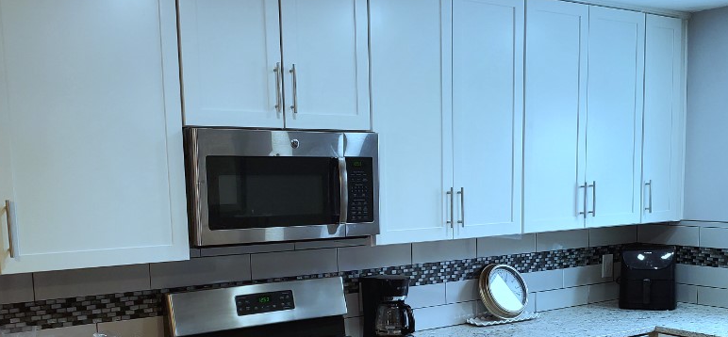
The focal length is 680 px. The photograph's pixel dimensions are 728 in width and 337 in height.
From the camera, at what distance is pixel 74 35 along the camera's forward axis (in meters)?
2.10

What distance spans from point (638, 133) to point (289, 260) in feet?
6.11

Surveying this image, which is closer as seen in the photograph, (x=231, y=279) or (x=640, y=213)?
(x=231, y=279)

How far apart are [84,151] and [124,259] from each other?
36cm

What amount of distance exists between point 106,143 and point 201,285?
70 centimetres

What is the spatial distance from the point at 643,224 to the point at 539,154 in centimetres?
102

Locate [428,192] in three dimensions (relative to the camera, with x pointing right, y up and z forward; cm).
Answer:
(26, -10, 273)

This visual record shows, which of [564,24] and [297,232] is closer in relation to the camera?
[297,232]

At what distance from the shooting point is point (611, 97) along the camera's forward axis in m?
3.24

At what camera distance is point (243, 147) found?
7.59 ft

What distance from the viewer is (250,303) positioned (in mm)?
2609

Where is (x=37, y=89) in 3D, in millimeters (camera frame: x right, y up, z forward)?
(-938, 226, 2056)

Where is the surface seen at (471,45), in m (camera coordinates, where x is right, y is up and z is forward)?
(0.45, 0.51, 2.82)

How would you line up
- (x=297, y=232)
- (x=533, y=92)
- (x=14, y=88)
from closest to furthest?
(x=14, y=88) → (x=297, y=232) → (x=533, y=92)

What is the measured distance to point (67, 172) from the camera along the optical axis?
6.90 ft

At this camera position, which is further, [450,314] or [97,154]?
[450,314]

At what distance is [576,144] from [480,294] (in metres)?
0.84

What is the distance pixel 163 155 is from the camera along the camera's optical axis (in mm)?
2234

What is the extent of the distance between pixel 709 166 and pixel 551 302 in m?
1.08

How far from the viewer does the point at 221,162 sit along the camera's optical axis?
2288 mm

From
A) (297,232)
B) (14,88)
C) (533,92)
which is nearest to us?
(14,88)

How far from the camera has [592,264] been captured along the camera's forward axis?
362 centimetres

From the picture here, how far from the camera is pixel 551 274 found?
346cm
